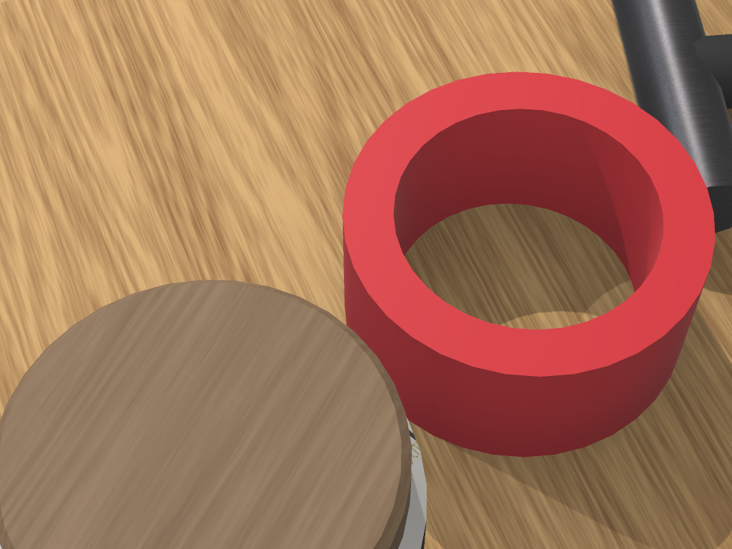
Less than 0.6 metres from the camera: is that where the spot at (180, 344) is?
[a] No [b] Yes
Answer: [b]
Less than 0.2 metres from the camera: is that where the spot at (132, 476) is?
[a] Yes [b] No
Answer: [b]
Less than 0.42 metres from the camera: is that where the spot at (109, 533) is?
[a] No [b] Yes
Answer: [b]
Less than 0.3 metres from the camera: is that where the spot at (339, 307) is?
[a] Yes [b] No
Answer: [b]
